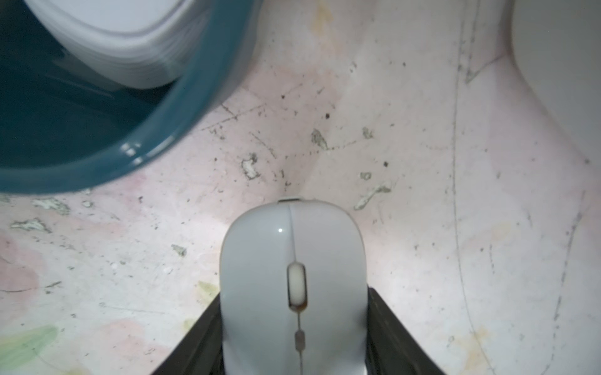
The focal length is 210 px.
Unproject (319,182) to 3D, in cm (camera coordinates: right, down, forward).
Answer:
(1.2, 0.0, 11.2)

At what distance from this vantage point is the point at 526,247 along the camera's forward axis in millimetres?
128

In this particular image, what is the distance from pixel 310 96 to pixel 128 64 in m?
0.07

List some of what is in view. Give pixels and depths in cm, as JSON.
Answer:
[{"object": "white mouse", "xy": [295, 285], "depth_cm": 7.3}]

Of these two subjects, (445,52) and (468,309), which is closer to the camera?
(445,52)

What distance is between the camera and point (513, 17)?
0.297ft

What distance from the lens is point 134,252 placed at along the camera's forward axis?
12.3 cm

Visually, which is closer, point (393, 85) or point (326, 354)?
point (326, 354)

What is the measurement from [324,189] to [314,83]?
5.0 centimetres

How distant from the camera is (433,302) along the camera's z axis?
0.455ft

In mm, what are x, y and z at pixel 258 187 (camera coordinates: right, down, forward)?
(-20, 3, 113)

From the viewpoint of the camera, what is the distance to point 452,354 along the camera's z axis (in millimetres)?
155

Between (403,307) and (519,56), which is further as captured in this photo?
(403,307)

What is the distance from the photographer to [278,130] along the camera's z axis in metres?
0.10

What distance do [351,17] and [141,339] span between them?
0.717 feet

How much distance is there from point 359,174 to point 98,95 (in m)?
0.13

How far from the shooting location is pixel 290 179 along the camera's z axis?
112mm

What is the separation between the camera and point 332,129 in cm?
10.4
